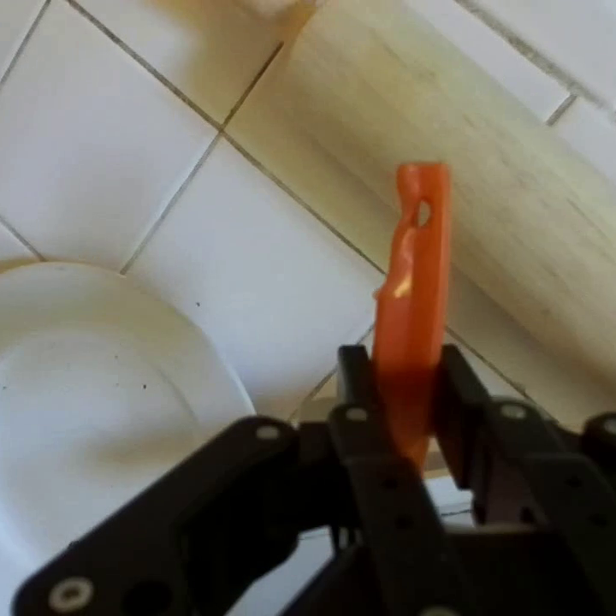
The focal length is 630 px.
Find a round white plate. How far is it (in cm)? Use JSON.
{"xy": [79, 402], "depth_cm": 32.4}
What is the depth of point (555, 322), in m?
0.21
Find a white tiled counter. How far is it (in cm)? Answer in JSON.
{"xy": [266, 249], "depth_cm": 29.4}
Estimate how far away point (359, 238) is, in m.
0.28
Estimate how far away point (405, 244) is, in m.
0.16
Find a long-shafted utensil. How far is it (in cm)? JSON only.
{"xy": [416, 265], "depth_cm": 15.7}
